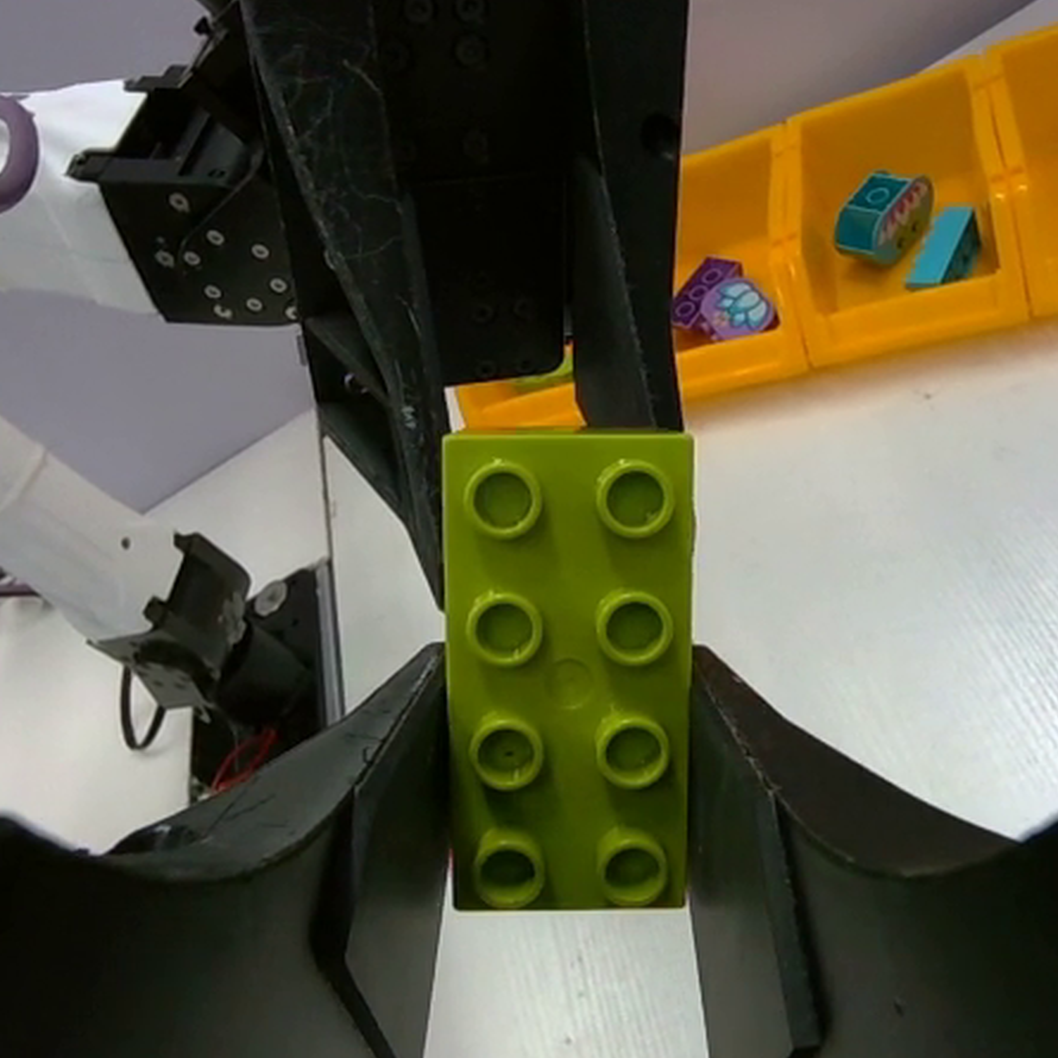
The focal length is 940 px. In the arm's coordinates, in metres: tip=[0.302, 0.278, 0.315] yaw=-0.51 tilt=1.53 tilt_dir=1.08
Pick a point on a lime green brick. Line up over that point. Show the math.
Lime green brick: pixel (569, 669)
Where the gripper would land: (916, 1025)
Offset right in the image ≈ 0.012 m (measured parallel to the ground, though from here the point appears left of the landing spot)
Offset up in the image ≈ -0.016 m (measured parallel to the ground, though from here the point appears above the landing spot)
Image right, in the arm's axes = (cos(yaw), sin(yaw)) = (cos(-0.51), sin(-0.51)) = (0.873, -0.488)
Image up, in the arm's axes = (-sin(yaw), cos(yaw)) = (0.488, 0.873)
Move = offset right × image right + offset up × image up = 0.012 × (0.873, -0.488) + (-0.016) × (0.488, 0.873) = (0.003, -0.020) m
Target = tip + move = (0.302, 0.278) + (0.003, -0.020) = (0.305, 0.258) m
Length of the move = √(0.003² + (-0.020)²) = 0.02022 m
Lined up before the move (within 0.02 m)? 0.02022 ≥ 0.02, so no
